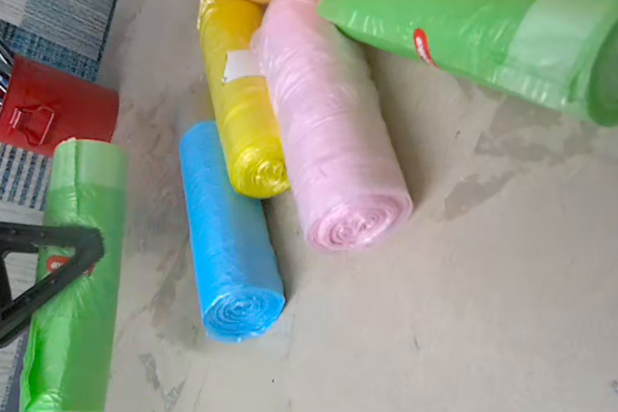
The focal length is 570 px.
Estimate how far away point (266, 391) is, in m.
0.312
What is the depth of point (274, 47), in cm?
31.9
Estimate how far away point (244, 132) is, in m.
0.332
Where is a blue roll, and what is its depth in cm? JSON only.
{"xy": [238, 273], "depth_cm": 31.1}
